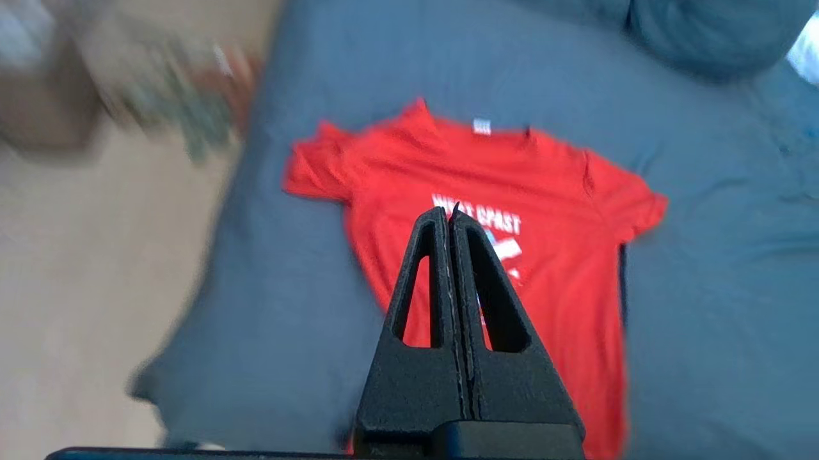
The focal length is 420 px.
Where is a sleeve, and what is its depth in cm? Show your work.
Position in the image: (629, 205)
Endpoints: (601, 157), (648, 229)
Size in the image = sqrt((648 - 601)**2 + (229 - 157)**2) = 86 px
Physical size ~ 14.3 cm
Depth = focal length * physical size / size in the image = 420 * 14.3 / 86 = 69.8 cm
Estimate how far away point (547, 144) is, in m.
0.674
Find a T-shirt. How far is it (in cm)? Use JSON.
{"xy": [558, 205], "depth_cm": 63.3}
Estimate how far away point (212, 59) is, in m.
1.236
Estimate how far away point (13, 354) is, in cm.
78.0
